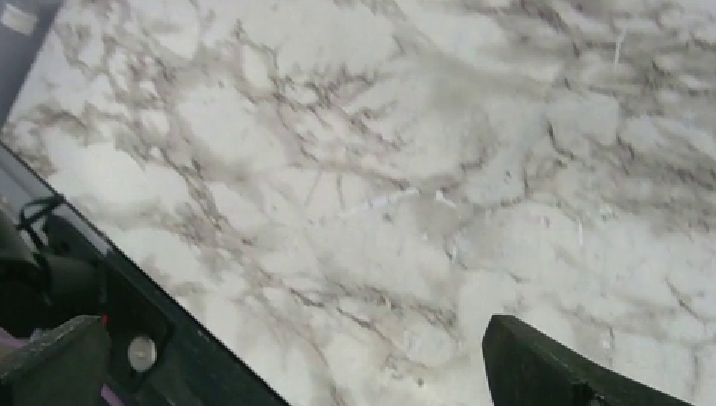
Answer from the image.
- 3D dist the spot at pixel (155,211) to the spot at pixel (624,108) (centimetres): 36.8
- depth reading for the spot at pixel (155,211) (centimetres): 54.4
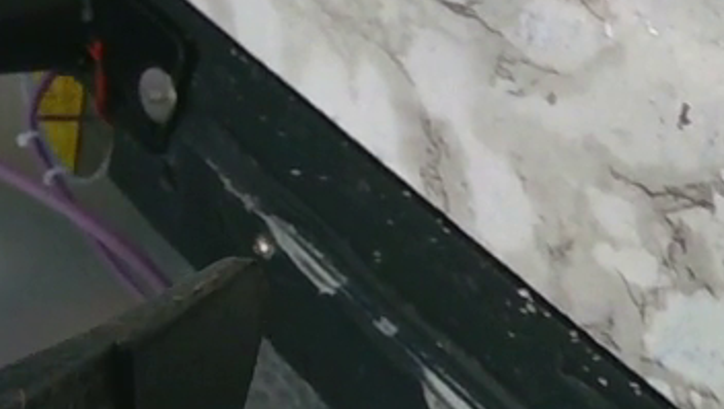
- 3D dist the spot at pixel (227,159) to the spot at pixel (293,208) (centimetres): 5.1
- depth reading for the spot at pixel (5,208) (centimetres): 65.9
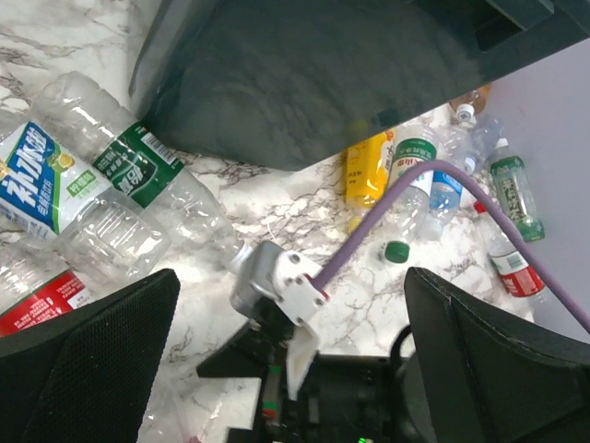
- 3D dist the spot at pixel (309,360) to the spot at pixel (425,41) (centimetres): 20.8
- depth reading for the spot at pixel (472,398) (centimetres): 9.0
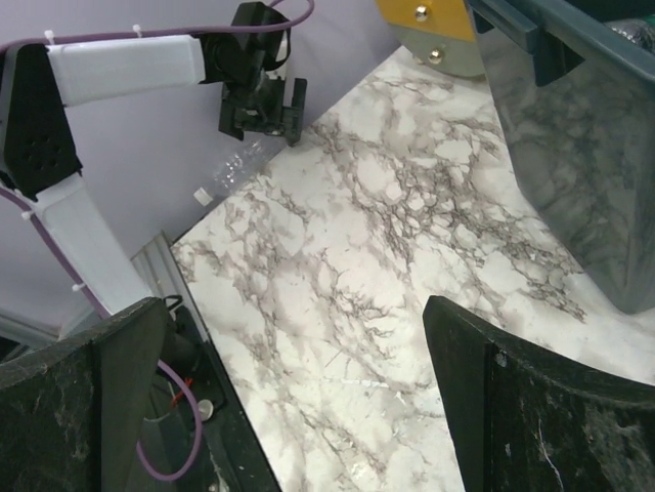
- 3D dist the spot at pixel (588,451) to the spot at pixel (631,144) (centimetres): 23.8
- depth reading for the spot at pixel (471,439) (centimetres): 10.8
